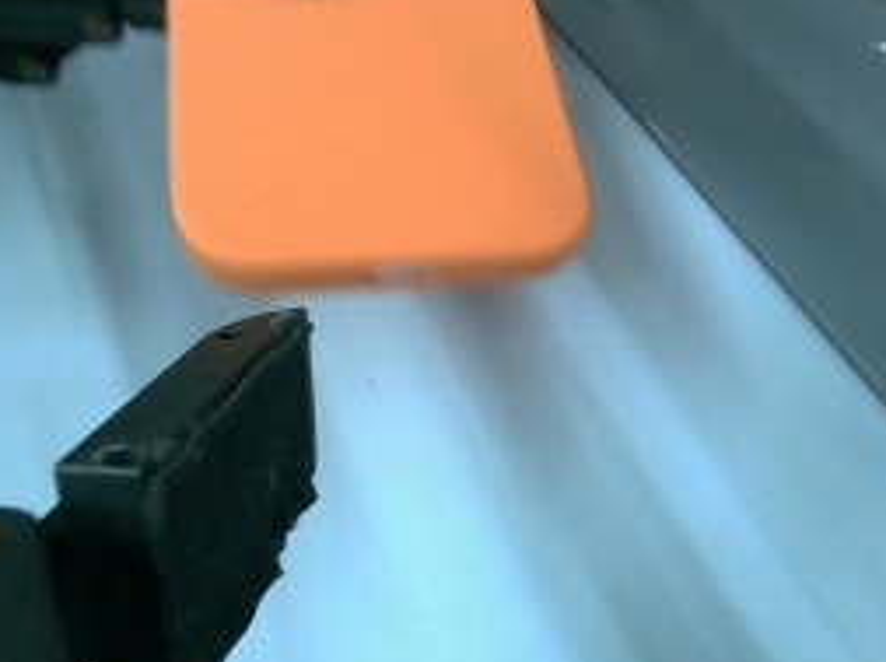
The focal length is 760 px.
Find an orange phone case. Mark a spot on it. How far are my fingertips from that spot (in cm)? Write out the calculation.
Where the fingertips would meet: pixel (594, 338), depth ≈ 11.2 cm
Orange phone case: pixel (379, 166), depth ≈ 13.4 cm
Forward = object depth - fingertip depth = 13.4 - 11.2 = 2.2 cm
Right of the fingertips ≈ -3.6 cm
Down from the fingertips ≈ -2.9 cm
Total distance = √(forward² + right² + down²) = √(2.2² + (-3.6)² + (-2.9)²) = 5.1 cm
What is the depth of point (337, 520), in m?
0.182
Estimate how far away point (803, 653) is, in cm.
16.0
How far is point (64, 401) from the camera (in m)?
0.204
